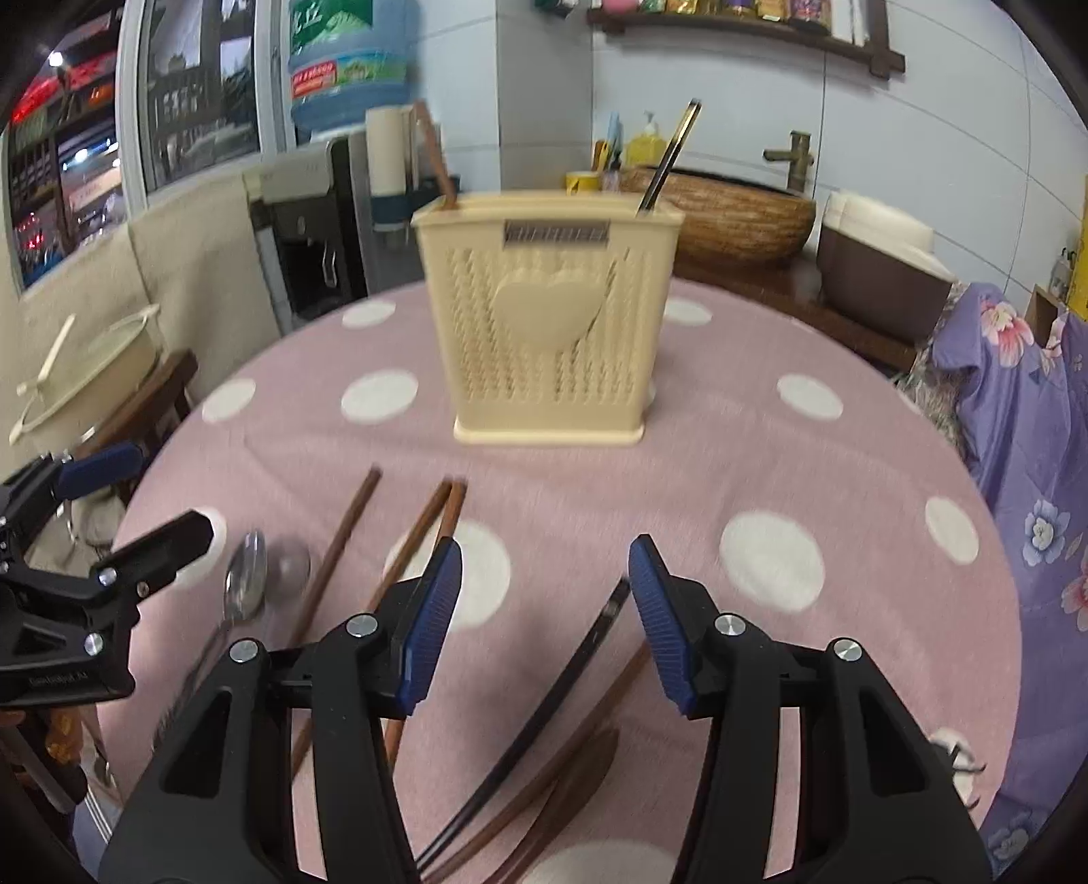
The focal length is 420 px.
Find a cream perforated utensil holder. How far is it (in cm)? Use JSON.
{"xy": [549, 287], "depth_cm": 21.0}
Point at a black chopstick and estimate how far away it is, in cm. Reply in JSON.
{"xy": [613, 606], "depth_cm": 19.1}
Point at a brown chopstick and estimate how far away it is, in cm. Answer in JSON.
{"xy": [640, 658], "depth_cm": 17.0}
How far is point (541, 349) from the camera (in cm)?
23.7
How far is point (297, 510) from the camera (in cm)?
23.7
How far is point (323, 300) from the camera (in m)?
0.88
